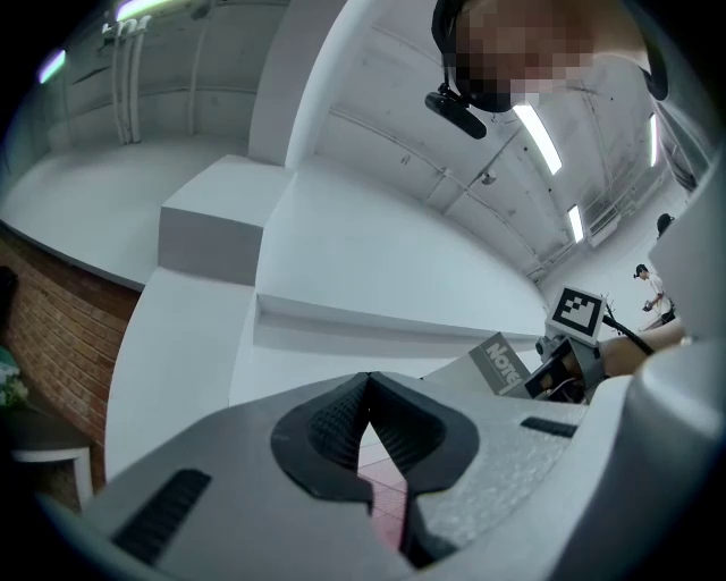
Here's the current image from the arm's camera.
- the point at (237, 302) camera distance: 48.0 cm
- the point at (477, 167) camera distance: 170.9 cm
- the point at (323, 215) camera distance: 97.0 cm
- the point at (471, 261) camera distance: 163.7 cm
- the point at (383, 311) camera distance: 76.4 cm
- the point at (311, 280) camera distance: 68.5 cm
